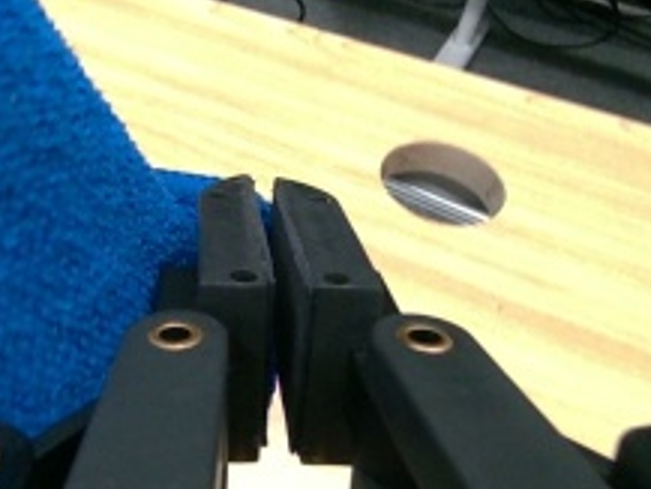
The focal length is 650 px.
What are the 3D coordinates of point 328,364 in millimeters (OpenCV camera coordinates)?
(0, 14, 80)

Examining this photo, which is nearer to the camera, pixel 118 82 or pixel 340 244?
pixel 340 244

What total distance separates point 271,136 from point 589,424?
0.158 meters

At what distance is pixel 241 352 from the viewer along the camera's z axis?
8.1cm

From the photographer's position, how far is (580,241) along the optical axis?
26.8 cm

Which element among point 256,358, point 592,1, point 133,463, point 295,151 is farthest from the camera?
point 592,1

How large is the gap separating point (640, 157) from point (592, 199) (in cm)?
4.3

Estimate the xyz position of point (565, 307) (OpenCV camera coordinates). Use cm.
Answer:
(8.1, 2.1, 24.5)

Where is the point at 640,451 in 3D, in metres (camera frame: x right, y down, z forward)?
(0.026, 0.018, 0.062)

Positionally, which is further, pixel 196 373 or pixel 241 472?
pixel 241 472

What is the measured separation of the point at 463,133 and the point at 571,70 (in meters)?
1.410

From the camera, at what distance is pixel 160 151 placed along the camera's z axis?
0.265 metres

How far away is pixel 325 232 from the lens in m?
0.092

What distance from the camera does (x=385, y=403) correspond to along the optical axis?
0.069 meters

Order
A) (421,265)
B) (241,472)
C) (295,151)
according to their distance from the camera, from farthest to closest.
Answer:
(295,151) > (421,265) > (241,472)

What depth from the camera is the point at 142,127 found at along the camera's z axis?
0.274 meters

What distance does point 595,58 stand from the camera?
1.625 metres

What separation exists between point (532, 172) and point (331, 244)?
222mm

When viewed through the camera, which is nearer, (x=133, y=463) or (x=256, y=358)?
(x=133, y=463)

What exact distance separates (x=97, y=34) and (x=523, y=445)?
12.45 inches

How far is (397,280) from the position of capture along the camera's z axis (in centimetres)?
24.0

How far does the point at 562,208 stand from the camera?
0.915ft

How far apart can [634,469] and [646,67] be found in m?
1.776
